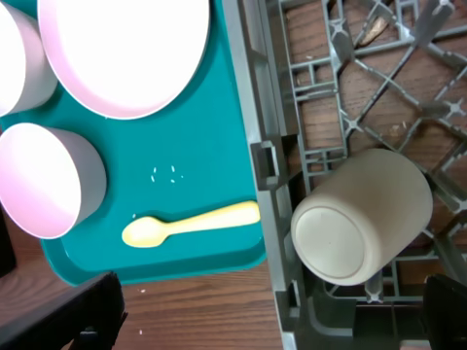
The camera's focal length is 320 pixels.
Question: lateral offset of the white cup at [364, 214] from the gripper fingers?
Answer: The lateral offset of the white cup at [364, 214] from the gripper fingertips is 1.9 inches right.

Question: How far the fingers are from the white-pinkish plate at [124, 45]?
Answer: The separation between the fingertips and the white-pinkish plate measures 12.0 inches.

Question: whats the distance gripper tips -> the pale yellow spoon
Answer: Measured at the fingertips, my distance to the pale yellow spoon is 10.6 inches.

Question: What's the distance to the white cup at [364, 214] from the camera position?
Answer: The white cup at [364, 214] is at a depth of 6.4 inches.

